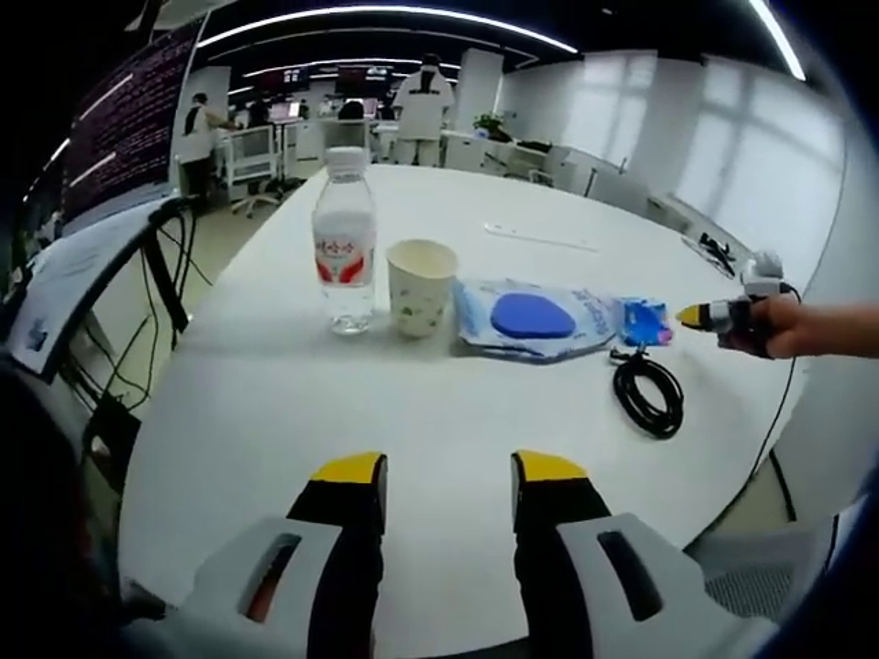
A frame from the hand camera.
Query: Sanity check: how long is the paper cup really?
Result: 10 cm
Query: For my lab report, what is the width of the paper cup?
Result: 5 cm
